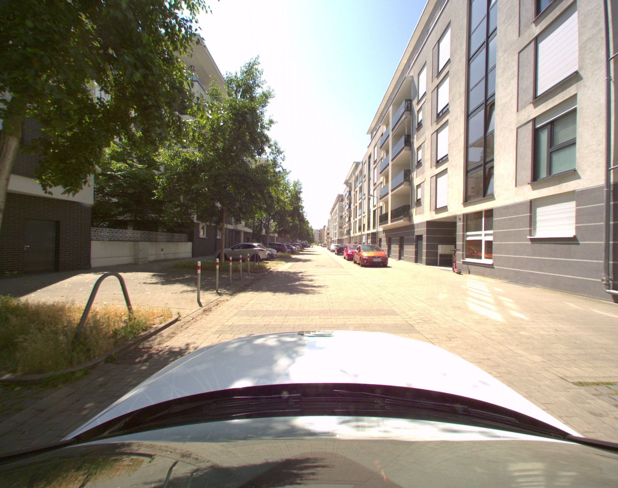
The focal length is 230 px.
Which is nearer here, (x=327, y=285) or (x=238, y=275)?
(x=327, y=285)

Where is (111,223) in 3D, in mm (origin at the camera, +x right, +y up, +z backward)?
(-14310, 1344, -16414)

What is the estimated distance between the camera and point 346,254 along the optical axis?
20.9 m

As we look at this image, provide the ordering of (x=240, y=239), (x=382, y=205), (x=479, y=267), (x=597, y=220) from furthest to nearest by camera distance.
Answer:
(x=240, y=239) > (x=382, y=205) > (x=479, y=267) > (x=597, y=220)

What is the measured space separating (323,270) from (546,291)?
8959mm

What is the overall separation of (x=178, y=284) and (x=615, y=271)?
12689 millimetres

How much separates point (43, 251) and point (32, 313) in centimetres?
783

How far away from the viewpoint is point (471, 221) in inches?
475

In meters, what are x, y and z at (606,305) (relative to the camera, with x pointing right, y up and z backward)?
(7.02, -1.48, -5.53)

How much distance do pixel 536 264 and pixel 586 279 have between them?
1.51m

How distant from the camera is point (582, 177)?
660cm

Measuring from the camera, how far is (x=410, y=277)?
401 inches

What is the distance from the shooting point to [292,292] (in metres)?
7.30

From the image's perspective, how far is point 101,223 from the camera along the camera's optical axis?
1338 centimetres

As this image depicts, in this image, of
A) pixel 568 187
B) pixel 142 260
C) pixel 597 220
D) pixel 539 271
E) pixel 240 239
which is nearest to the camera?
pixel 597 220

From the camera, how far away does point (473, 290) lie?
287 inches

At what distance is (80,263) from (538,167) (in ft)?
61.8

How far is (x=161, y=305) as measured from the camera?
5.16 metres

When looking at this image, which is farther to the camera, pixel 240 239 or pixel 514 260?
pixel 240 239

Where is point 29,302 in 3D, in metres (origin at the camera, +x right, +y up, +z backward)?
(-5.15, -1.08, -4.20)

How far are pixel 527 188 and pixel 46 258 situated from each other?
18.7 m

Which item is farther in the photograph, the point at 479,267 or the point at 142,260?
the point at 142,260

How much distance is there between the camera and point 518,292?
7067 millimetres
